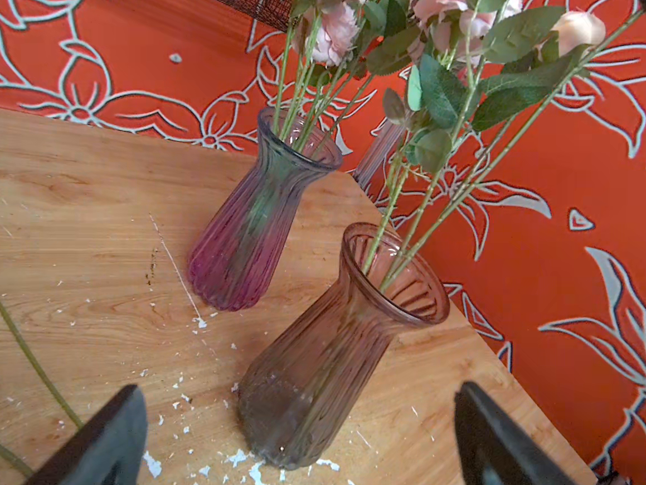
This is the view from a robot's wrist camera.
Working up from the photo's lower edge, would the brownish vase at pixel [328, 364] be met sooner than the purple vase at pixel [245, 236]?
yes

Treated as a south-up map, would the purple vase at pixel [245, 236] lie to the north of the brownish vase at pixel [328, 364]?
no

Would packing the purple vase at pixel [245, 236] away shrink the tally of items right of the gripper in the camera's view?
no

